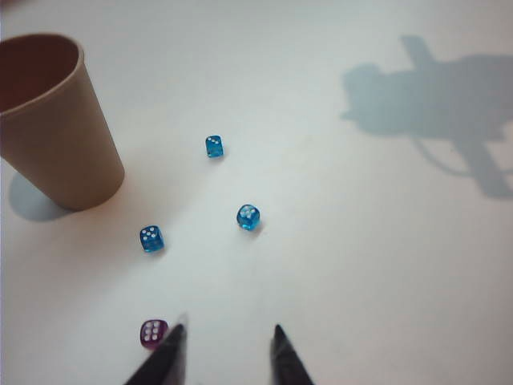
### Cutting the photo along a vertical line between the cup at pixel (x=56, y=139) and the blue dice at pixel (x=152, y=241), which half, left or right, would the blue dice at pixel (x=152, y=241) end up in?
right

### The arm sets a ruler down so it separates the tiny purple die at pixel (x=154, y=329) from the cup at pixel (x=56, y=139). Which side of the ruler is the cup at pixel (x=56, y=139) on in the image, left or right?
left

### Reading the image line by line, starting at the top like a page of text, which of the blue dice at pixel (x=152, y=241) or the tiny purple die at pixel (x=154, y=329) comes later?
the tiny purple die

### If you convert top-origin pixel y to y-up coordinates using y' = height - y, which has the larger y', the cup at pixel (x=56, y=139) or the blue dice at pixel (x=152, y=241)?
the cup

